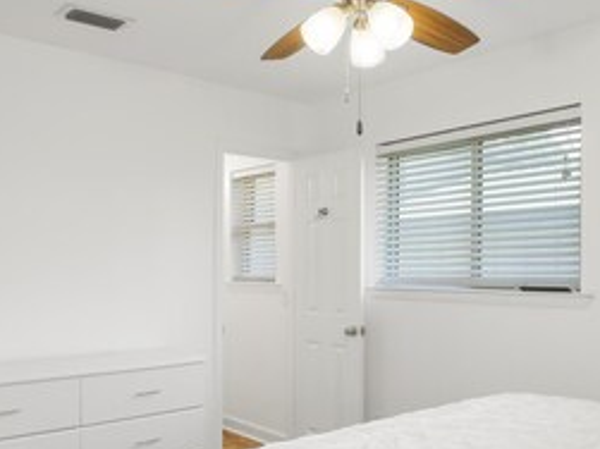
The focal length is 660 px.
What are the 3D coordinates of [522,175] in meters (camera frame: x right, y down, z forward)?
(1.10, -0.24, 3.32)

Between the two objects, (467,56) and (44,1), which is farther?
(467,56)

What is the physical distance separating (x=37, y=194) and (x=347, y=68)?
1.68 m

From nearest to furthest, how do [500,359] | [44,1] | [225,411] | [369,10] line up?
1. [369,10]
2. [44,1]
3. [500,359]
4. [225,411]

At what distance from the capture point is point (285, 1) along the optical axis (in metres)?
2.70

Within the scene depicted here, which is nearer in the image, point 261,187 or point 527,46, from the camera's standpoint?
point 527,46

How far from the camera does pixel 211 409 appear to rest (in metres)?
3.78

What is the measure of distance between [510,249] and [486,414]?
1.28 m

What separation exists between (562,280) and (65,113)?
8.35ft

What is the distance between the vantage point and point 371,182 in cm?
400

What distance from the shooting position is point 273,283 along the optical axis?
4632 millimetres

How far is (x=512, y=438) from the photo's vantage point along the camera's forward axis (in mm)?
1961

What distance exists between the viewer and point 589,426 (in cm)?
210

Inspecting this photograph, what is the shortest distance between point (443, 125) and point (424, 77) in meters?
0.31

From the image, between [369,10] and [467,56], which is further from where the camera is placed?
[467,56]

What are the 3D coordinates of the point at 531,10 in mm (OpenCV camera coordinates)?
(976, -893, 2849)

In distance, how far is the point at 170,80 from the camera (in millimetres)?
3737

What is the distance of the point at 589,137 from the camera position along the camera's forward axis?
2.97m

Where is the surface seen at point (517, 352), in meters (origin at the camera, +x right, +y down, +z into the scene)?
(1.05, 0.62, 3.17)

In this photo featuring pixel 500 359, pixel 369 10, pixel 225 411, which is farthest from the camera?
pixel 225 411

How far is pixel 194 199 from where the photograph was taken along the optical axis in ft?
12.5

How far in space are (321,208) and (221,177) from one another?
634 mm

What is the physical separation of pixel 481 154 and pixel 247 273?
7.29 feet
